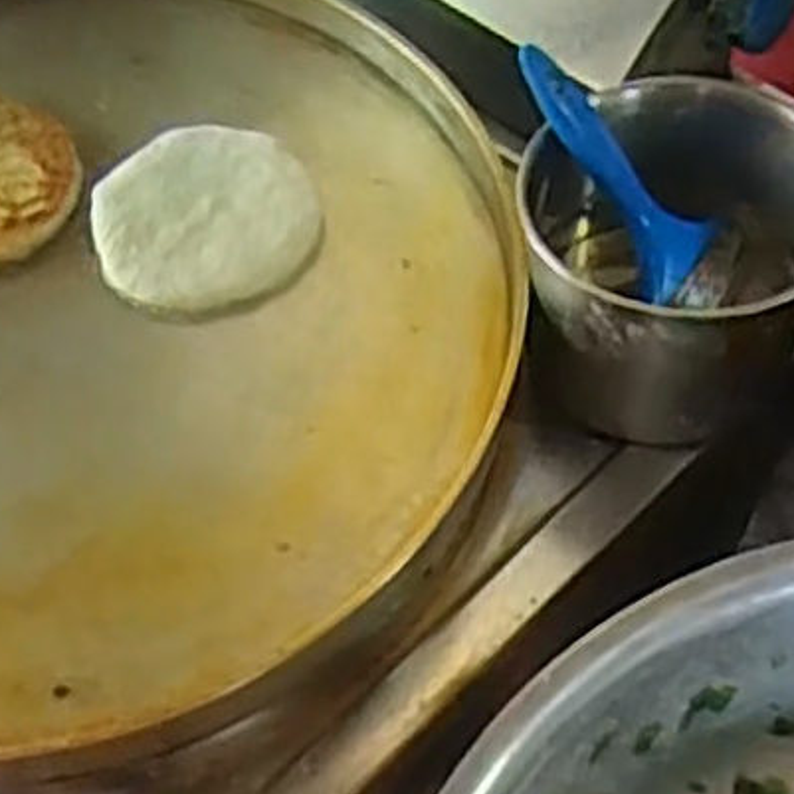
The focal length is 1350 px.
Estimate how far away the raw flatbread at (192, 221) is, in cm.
73.4
